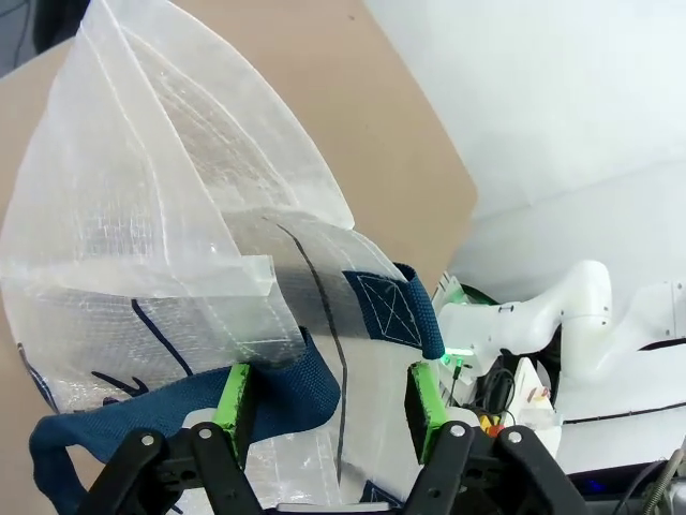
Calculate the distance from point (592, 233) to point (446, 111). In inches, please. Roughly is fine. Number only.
21
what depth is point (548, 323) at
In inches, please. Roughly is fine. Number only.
23
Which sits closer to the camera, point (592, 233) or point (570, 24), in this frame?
point (570, 24)
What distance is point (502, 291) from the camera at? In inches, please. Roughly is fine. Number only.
49
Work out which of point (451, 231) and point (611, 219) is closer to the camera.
point (451, 231)
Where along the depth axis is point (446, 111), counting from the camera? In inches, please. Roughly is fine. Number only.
37
